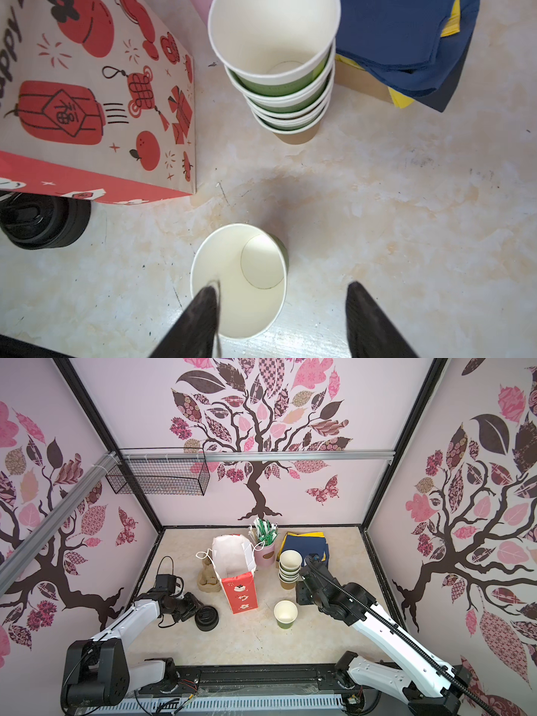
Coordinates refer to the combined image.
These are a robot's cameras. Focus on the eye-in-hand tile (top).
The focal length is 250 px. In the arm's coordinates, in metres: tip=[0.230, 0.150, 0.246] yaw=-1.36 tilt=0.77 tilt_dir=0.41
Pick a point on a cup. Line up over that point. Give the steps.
Cup: at (239, 283)
Where the gripper would land: (313, 251)
Error right in the picture ≈ -0.089 m
Error up in the picture ≈ -0.033 m
Picture right, in the arm's axes = (cos(yaw), sin(yaw)) = (cos(-1.36), sin(-1.36)) = (0.209, -0.978)
Picture up, in the arm's axes = (-sin(yaw), cos(yaw)) = (0.978, 0.209)
Move = error right × picture right + error up × picture up = -0.089 × (0.209, -0.978) + (-0.033) × (0.978, 0.209) = (-0.051, 0.080) m
Goal = tip + move = (0.230, 0.150) + (-0.051, 0.080) = (0.179, 0.230) m
Length of the move = √((-0.051)² + 0.080²) = 0.095 m
Lined up already (within 0.02 m)? 0.095 ≥ 0.02, so no
